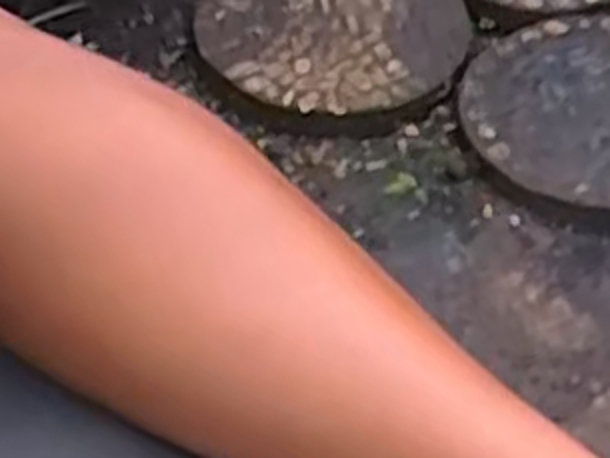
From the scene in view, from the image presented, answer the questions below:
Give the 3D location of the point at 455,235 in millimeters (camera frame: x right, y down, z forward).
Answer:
(123, 5, 1048)

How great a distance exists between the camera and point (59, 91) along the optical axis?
0.289m

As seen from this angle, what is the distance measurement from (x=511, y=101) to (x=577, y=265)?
168 mm

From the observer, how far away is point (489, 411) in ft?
0.941

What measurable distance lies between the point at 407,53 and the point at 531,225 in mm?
207

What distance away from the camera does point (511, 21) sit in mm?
1172

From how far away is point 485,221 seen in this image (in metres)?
1.051

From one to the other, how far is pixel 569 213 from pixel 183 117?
2.541 ft

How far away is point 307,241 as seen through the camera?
0.969 feet

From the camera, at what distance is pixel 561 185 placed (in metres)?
1.025

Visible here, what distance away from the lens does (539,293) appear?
1.012 metres

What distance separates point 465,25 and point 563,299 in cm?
29.5

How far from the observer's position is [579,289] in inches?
39.83

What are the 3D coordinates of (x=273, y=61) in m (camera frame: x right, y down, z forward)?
(-0.028, -0.148, 1.133)

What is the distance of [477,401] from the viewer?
0.944 feet

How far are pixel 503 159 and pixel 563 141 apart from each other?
62 millimetres

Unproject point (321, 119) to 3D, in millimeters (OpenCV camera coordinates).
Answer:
(14, -95, 1105)
